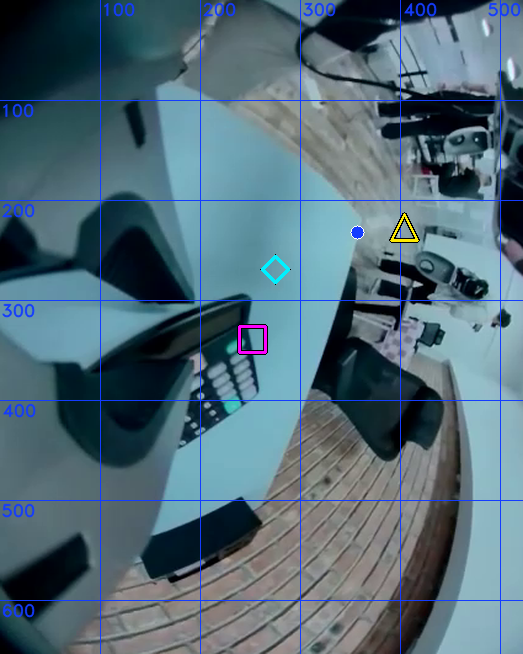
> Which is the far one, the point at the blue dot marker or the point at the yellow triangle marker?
The point at the yellow triangle marker is further away.
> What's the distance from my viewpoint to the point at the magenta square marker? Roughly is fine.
Around 0.2 meters.
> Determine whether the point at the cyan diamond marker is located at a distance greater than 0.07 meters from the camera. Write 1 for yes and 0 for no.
1
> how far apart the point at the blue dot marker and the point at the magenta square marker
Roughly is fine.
Roughly 0.2 meters.
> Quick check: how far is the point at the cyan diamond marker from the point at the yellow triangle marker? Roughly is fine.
About 3.2 meters, straight-line.
